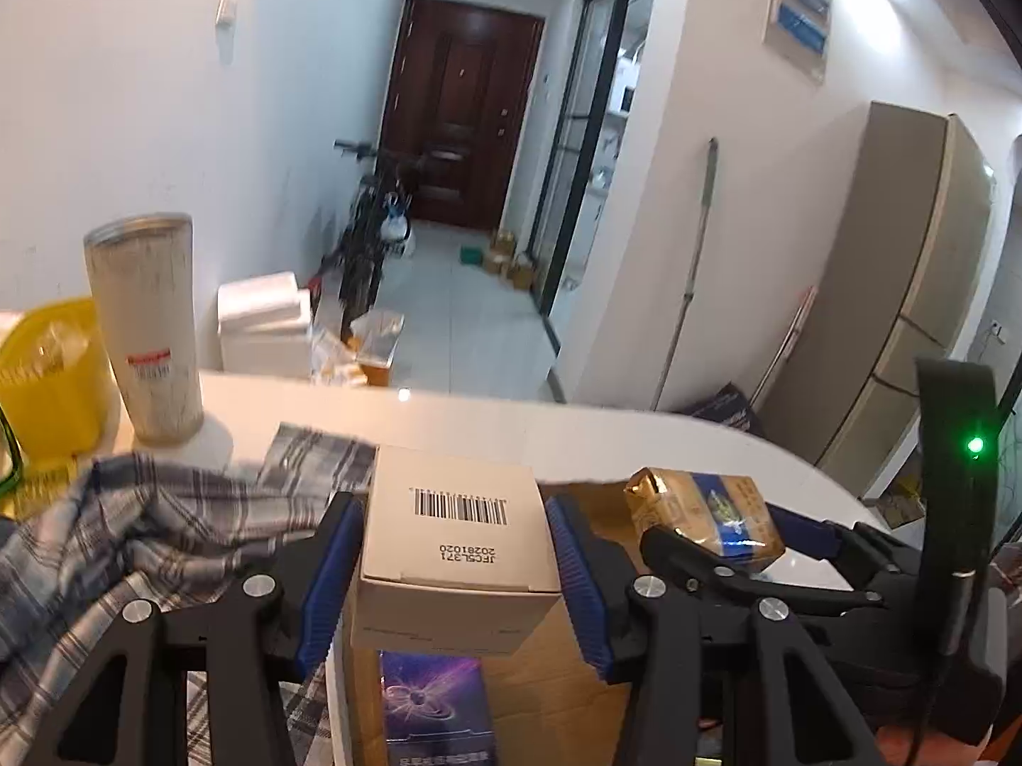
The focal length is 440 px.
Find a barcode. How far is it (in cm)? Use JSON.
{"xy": [432, 504], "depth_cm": 11.3}
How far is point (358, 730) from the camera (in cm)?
16.3
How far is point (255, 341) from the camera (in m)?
1.199
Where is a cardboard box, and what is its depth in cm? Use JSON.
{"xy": [460, 565], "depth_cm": 10.0}
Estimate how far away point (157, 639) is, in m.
0.055
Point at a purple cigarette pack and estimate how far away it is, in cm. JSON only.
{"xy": [436, 712], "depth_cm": 16.3}
